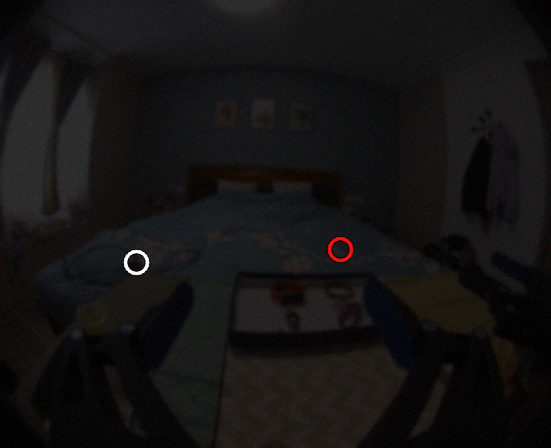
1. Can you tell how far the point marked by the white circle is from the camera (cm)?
63.7 cm.
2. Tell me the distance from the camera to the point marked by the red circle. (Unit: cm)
104.0 cm.
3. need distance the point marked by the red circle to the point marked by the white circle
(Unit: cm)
92.2 cm.
